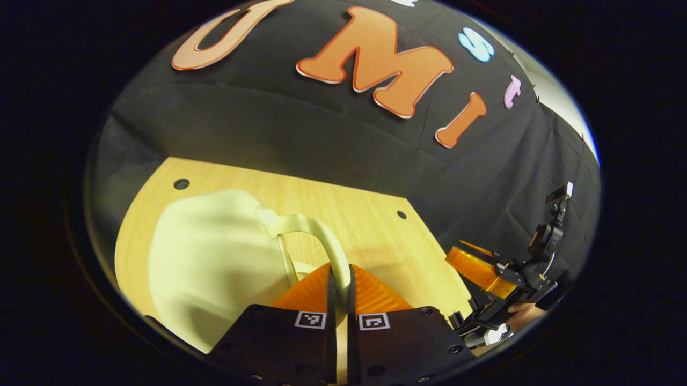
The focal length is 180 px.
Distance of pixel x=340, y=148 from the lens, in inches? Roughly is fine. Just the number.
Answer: 19
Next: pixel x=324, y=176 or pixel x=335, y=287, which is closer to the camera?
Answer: pixel x=335, y=287
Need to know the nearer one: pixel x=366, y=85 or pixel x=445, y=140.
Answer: pixel x=366, y=85
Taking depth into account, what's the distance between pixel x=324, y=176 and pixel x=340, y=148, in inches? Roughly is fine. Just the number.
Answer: 5
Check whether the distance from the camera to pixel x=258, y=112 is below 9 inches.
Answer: No
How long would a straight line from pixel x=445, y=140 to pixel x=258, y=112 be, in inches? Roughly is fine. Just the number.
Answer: 25
